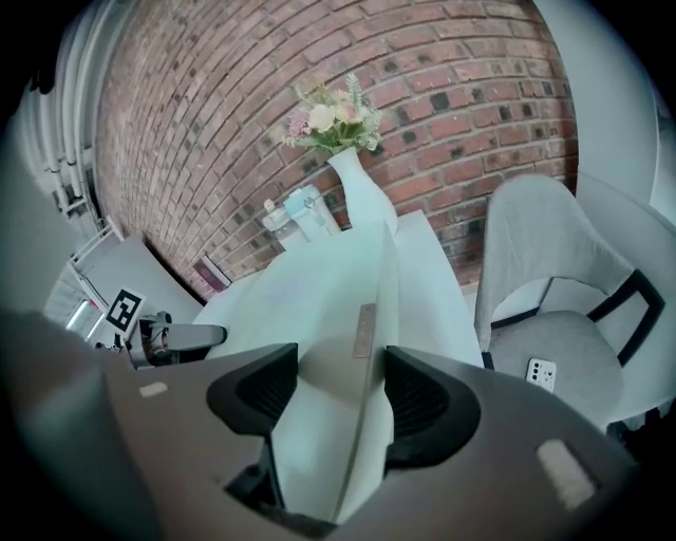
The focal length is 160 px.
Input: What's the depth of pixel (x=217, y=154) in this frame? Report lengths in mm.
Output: The camera is 372 mm from pixel (x=217, y=154).
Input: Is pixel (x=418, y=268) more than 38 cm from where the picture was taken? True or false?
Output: False
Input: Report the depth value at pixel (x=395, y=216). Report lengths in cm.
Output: I'd estimate 31.6 cm.
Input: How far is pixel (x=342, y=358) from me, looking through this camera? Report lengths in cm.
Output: The depth is 9.0 cm.
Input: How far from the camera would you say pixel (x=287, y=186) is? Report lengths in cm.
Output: The depth is 42.6 cm.
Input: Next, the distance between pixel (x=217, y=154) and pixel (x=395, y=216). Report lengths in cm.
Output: It comes to 57.6 cm.
